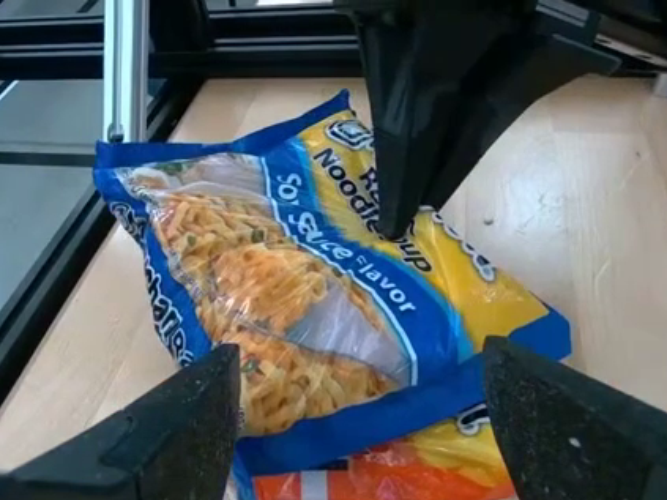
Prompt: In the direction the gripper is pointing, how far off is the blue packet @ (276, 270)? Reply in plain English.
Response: Depth-wise, along the approach, the blue packet @ (276, 270) lies in front of the fingers by 4.3 centimetres.

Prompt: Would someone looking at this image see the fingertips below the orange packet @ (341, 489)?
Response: No.

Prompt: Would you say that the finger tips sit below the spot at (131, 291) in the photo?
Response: Yes.

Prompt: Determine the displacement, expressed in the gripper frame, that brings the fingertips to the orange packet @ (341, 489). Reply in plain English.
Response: For the tool tip to get to the orange packet @ (341, 489), move it 0.2 centimetres left, 4.8 centimetres down and 1.8 centimetres forward.

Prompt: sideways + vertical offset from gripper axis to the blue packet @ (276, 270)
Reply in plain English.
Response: Lining the jaws up with the blue packet @ (276, 270) requires a translation of 2.0 centimetres left and 0.8 centimetres up.

